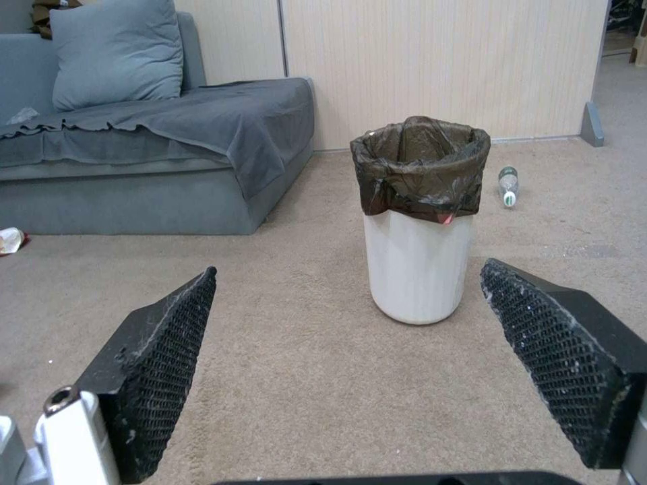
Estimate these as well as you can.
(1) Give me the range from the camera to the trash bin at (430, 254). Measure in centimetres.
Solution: 54 cm
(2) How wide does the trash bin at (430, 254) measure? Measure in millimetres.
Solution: 180 mm
